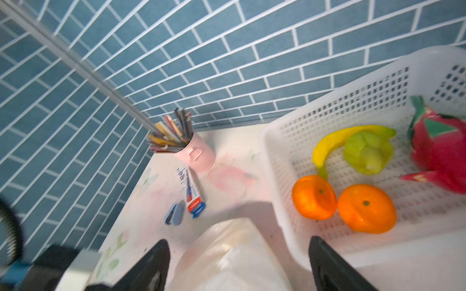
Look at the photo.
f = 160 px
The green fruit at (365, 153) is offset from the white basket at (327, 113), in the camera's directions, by 0.038 meters to the right, 0.077 meters down and 0.053 meters back.
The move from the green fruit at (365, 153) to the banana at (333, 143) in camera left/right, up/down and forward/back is 0.017 meters to the left, 0.018 meters up and 0.068 meters forward.
